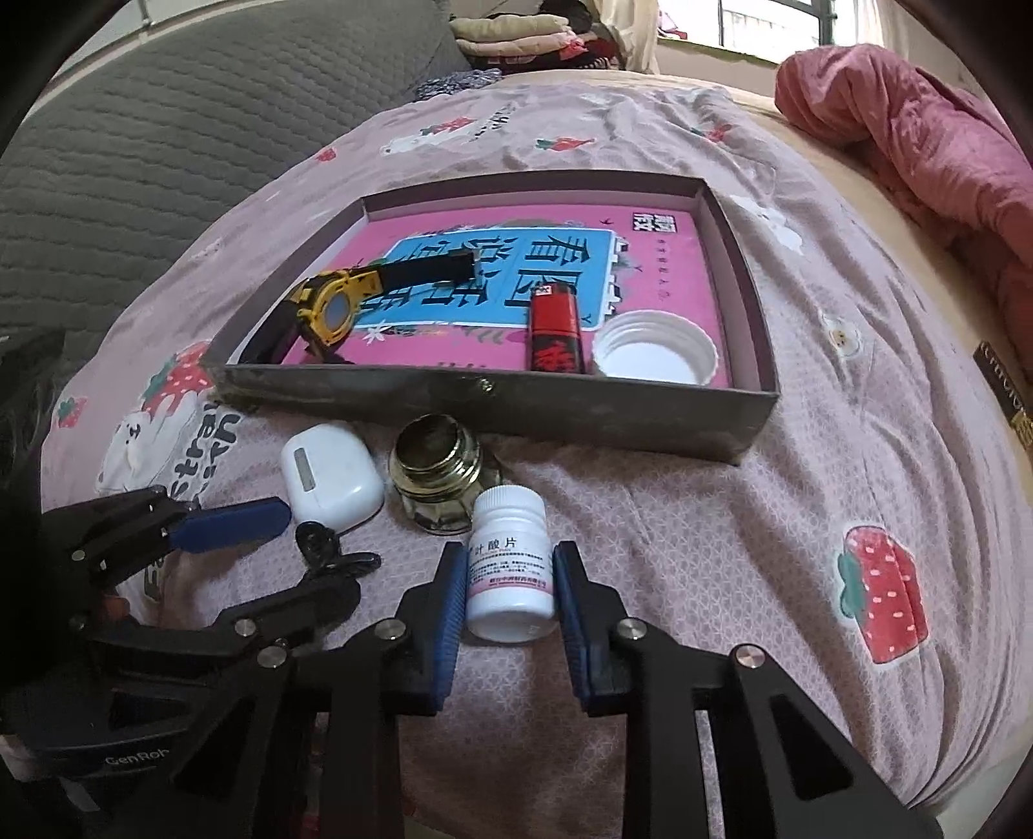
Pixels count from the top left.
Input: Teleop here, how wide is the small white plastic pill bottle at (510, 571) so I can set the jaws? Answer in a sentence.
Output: I'd say 1 inch.
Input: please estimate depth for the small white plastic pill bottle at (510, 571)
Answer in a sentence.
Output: It's 4 inches away.
